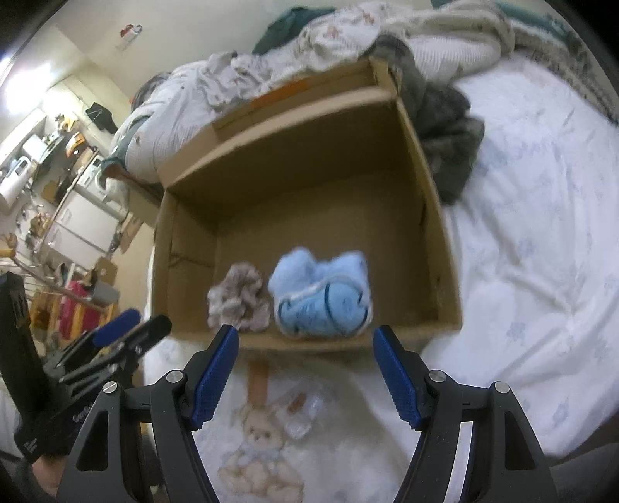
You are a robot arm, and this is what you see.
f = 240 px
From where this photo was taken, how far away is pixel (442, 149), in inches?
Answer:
It's 7.9 inches away.
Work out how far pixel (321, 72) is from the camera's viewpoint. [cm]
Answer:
Its depth is about 26.5 centimetres.
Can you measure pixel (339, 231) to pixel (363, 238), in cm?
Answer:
Somewhere around 2.7 centimetres.
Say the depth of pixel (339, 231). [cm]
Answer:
It's roughly 25.7 centimetres from the lens.
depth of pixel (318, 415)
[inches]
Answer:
It's about 7.7 inches away.
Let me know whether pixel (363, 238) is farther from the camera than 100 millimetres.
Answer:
yes
